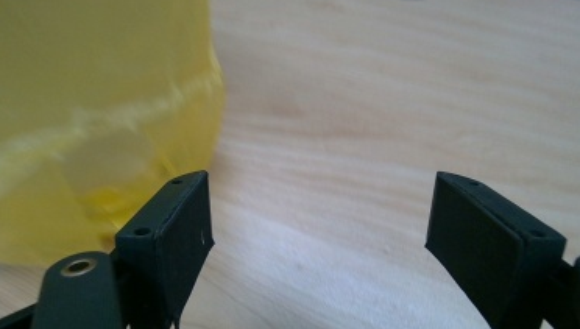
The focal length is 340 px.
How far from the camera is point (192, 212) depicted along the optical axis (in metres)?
0.085

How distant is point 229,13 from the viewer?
304 millimetres

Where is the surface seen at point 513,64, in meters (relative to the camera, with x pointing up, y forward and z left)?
(0.082, 0.276, -0.183)

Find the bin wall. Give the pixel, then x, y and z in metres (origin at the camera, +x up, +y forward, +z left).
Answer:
(78, 83), at (0.026, 0.110, 0.068)

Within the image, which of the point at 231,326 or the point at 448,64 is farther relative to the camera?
the point at 448,64

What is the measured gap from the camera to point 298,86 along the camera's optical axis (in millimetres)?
237

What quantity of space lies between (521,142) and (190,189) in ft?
0.698

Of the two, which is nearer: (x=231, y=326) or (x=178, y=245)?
(x=178, y=245)

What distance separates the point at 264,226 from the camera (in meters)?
0.161

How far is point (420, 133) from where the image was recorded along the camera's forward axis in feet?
0.695

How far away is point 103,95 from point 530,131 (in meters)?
0.245

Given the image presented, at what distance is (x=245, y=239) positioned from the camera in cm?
15.6

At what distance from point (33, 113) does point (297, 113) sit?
142 millimetres

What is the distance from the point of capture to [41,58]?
9.9 centimetres

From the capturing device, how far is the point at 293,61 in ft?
0.846

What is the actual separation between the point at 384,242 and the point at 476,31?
0.834 feet

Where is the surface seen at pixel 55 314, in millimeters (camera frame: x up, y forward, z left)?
(-23, 51, 36)

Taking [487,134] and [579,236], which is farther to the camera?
[487,134]
